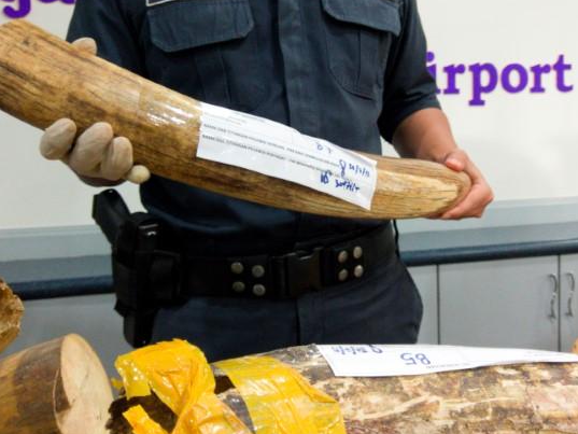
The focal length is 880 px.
The straight-line distance between the white paper tag at 428,358 and the large ivory tusk held in hand at 167,124 is 29.7cm.
From the viewpoint of this photo, the white glove at 93,145 is 73.8cm away.
